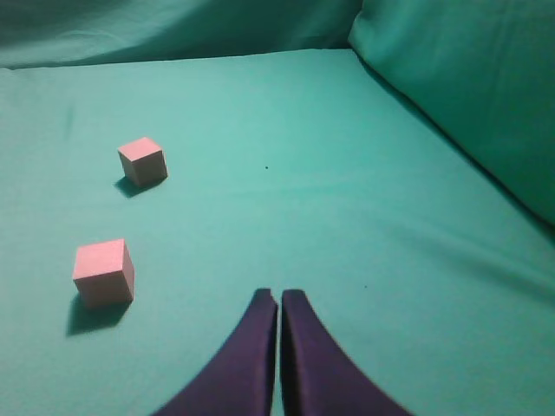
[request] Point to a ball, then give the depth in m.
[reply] I can't tell, because I don't see any ball.
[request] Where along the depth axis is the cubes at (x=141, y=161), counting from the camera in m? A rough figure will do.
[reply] 0.38m
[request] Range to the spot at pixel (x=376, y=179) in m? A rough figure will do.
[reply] 0.38m
